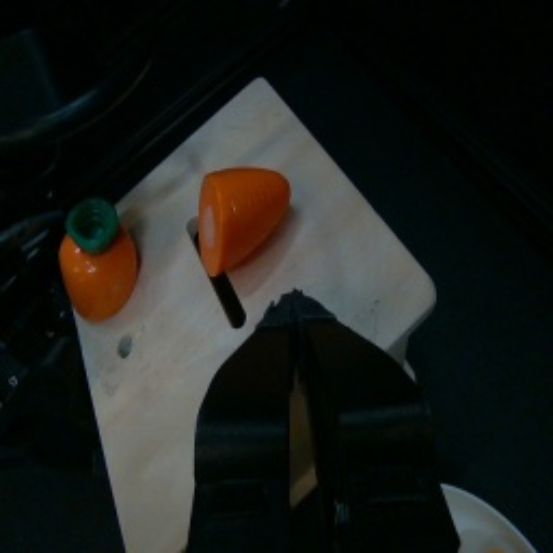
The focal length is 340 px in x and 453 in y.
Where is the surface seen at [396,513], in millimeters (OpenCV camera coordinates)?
(24, 36, 67)

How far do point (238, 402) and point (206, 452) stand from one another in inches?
0.43

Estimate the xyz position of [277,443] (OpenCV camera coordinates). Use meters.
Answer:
(0.000, 0.027, 0.071)

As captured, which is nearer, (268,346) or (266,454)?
(266,454)

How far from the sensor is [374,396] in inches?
3.08

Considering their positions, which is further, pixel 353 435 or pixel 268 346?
pixel 268 346

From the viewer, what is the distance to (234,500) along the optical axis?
6.9 centimetres

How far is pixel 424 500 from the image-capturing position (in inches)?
2.71

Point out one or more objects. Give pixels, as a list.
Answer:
- pale cutting board (260, 238)

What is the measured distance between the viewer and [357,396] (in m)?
0.079

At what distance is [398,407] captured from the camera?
75mm

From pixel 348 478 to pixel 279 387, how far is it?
0.072 feet

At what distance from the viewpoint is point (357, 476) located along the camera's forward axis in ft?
0.234

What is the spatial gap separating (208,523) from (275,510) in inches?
0.53

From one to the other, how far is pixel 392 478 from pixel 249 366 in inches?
1.57

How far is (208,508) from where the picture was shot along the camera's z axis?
0.224 feet

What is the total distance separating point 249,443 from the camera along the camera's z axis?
7.1 centimetres
